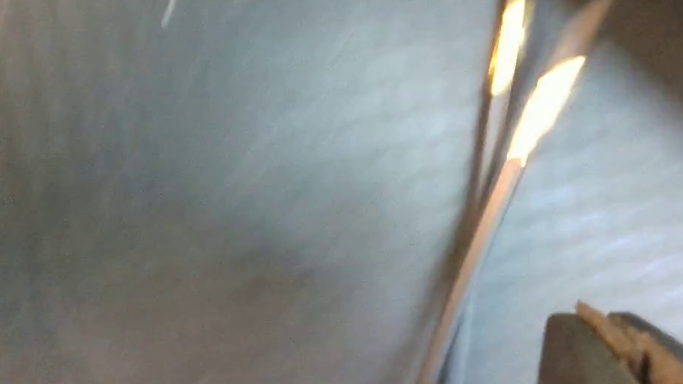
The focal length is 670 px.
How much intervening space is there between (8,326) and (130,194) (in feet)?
0.218

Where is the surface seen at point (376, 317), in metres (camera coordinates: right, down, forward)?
(0.014, 0.050, 0.272)

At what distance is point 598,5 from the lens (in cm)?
27.5

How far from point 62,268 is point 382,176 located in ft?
0.418

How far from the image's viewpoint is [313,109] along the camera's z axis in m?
0.267

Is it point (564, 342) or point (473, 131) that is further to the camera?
point (473, 131)

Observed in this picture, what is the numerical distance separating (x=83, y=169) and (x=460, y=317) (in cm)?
15.9

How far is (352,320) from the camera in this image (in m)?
0.271

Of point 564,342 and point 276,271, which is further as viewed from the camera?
point 276,271

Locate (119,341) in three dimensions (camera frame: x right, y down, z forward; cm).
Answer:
(-8.5, 5.7, 26.2)

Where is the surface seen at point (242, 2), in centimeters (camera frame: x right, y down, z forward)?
(-3.8, -7.3, 26.1)

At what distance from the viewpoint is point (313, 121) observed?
26.7cm

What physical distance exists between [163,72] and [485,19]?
0.128 metres

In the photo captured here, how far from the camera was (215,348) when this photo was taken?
0.267 metres

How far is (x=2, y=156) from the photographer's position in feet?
0.835

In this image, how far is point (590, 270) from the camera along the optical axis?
27.9 centimetres

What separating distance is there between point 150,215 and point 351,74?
0.096m

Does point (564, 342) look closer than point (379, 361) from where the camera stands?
Yes

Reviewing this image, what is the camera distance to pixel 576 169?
277 mm

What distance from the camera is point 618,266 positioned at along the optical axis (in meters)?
0.280

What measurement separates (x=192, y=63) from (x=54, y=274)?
0.095m
